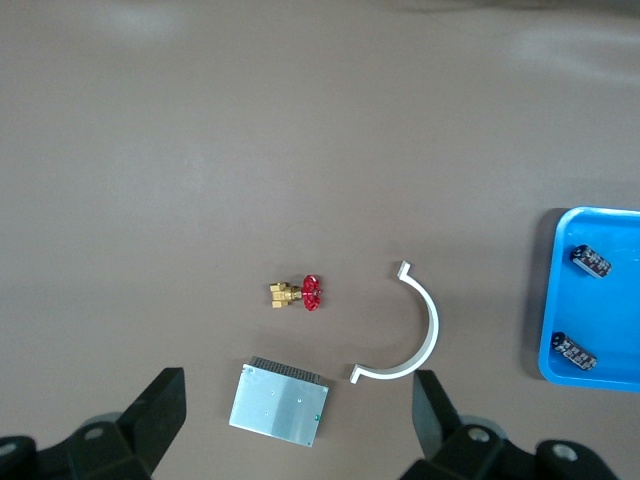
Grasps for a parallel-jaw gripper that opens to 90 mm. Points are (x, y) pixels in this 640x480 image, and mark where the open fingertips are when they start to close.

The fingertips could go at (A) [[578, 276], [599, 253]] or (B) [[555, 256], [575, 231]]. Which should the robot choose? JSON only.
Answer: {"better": "A", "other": "misses"}

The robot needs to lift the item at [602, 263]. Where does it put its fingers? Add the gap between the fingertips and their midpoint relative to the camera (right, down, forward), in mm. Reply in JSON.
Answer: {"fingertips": [[573, 273], [595, 248]], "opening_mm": 48, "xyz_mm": [388, 25, 572]}

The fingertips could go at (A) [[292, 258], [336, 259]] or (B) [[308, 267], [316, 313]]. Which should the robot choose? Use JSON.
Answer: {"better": "B", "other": "misses"}

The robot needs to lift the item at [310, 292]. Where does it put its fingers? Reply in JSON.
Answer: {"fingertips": [[297, 292], [325, 289]]}

